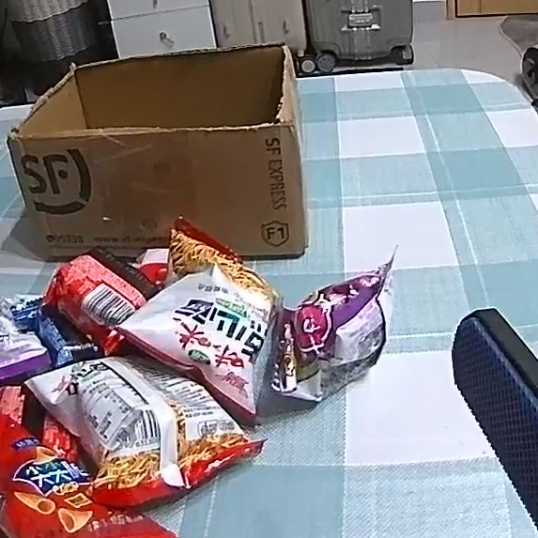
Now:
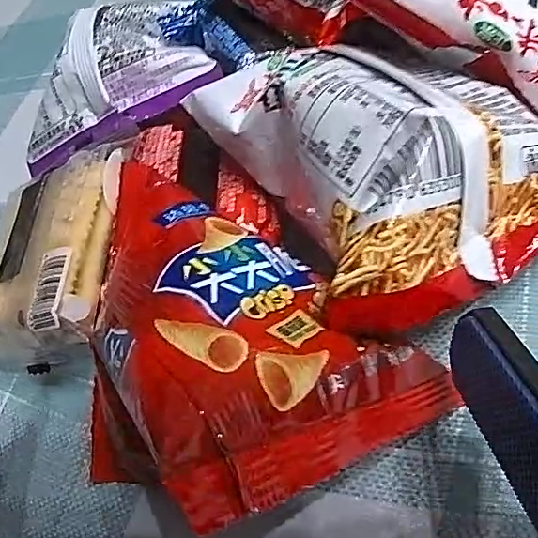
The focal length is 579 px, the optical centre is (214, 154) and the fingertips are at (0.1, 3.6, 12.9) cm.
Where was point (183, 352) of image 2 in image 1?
[26, 505]
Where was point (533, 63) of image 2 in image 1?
[224, 370]
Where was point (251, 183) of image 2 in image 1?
[62, 428]
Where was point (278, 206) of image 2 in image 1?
[76, 440]
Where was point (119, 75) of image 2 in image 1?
out of view
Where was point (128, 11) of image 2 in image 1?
out of view
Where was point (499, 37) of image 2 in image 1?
[203, 357]
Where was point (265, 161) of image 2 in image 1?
[68, 419]
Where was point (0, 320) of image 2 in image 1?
out of view
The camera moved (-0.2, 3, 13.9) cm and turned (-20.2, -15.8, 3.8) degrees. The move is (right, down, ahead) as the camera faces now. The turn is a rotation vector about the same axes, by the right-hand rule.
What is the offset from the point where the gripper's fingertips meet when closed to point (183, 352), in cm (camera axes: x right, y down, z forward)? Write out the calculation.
Match in image 1: (26, 505)
Lens distortion: too large to triangulate
Estimated depth ≈ 9.3 cm
Right of the camera = (x − centre x) × depth / focal length = (183 − 214) × 9.3 / 579 = -0.5 cm
Down from the camera = (y − centre y) × depth / focal length = (352 − 154) × 9.3 / 579 = 3.2 cm
Offset = (right, down, depth) − fingertips = (-0.5, 3.2, 9.3) − (0.1, 3.6, 12.9) = (-0.6, -0.4, -3.6) cm
Would closing now pinch that exact spot? maybe
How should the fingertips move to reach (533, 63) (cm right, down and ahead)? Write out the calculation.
Match in image 1: (224, 370)
Lens distortion: too large to triangulate
Estimated depth ≈ 14.1 cm
Right of the camera ≈ 8.8 cm
Down from the camera ≈ -2.5 cm
Offset = (right, down, depth) − fingertips = (8.8, -2.5, 14.1) − (0.1, 3.6, 12.9) = (8.7, -6.1, 1.2) cm
Would closing now pinch that exact spot? no
